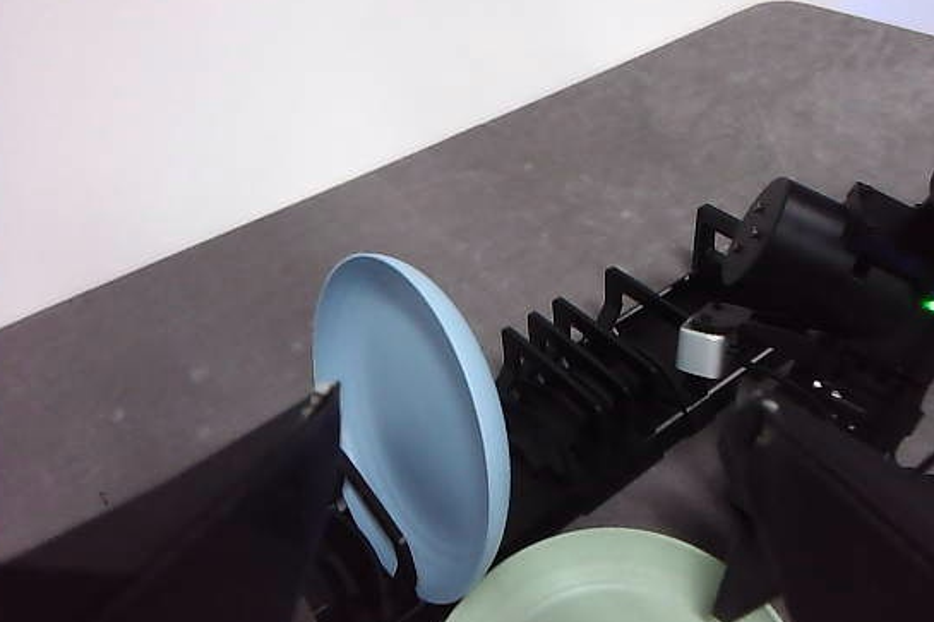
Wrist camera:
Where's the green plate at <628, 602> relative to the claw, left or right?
Right
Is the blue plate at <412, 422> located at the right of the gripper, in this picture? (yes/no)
No
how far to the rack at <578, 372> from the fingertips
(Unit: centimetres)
39.9 cm
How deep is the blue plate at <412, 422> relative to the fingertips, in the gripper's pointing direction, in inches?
12.1 in
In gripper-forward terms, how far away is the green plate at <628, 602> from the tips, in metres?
0.248 m
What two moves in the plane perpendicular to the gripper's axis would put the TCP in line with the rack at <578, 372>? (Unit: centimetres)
2.6 cm right, then 18.6 cm down
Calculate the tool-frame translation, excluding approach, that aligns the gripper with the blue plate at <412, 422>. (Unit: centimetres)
7.9 cm left, then 19.6 cm down
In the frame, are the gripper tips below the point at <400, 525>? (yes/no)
No
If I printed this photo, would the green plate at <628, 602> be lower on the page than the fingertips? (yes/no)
Yes
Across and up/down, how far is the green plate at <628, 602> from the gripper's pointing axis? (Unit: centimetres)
5.1 cm right, then 27.9 cm down
